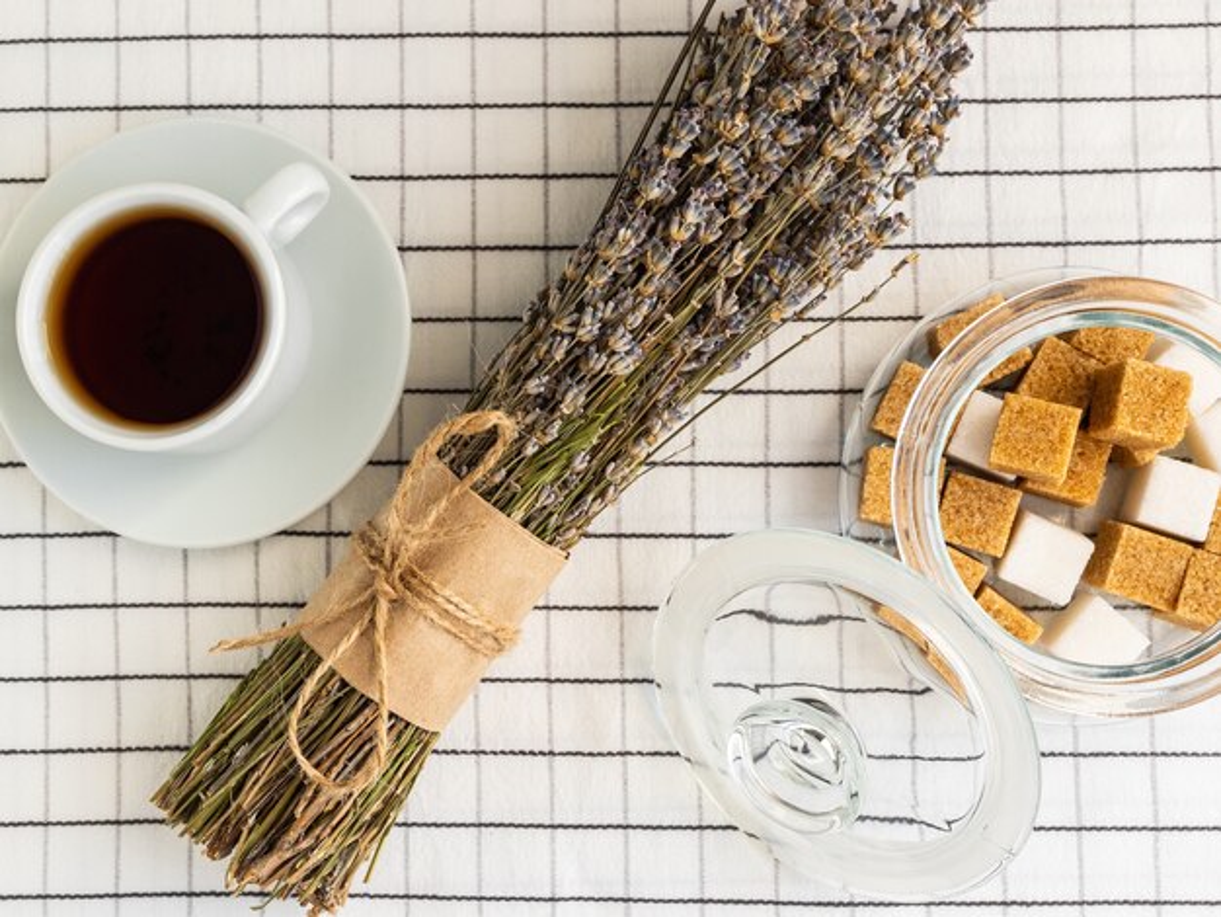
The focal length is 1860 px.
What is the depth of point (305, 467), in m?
0.647
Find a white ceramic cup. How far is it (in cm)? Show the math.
Position in the image: (268, 268)
Opposite edges: (41, 397), (326, 198)
Size in pixels = sqrt((326 - 41)^2 + (397 - 198)^2) = 348 px
Real size: about 11.3 cm
Depth = focal length * real size / size in pixels = 1860 * 11.3 / 348 = 60.4 cm
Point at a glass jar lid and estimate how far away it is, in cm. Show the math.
Position in the image: (845, 713)
Opposite edges: (685, 572), (1009, 857)
Size in pixels = sqrt((1009 - 685)^2 + (857 - 572)^2) = 432 px
Real size: about 15.1 cm
Depth = focal length * real size / size in pixels = 1860 * 15.1 / 432 = 65.0 cm
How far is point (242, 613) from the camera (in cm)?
67.8
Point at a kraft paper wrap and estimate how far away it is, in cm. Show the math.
Position in the image: (455, 568)
Opposite edges: (363, 693), (508, 518)
Size in pixels = sqrt((508 - 363)^2 + (693 - 518)^2) = 227 px
Real size: about 7.5 cm
Depth = focal length * real size / size in pixels = 1860 * 7.5 / 227 = 61.5 cm
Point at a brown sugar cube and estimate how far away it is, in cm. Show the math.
Position in the image: (1138, 564)
Opposite edges: (1095, 551), (1181, 578)
Size in pixels = sqrt((1181 - 1095)^2 + (578 - 551)^2) = 90 px
Real size: about 3.1 cm
Depth = focal length * real size / size in pixels = 1860 * 3.1 / 90 = 64.1 cm
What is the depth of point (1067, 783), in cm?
67.9
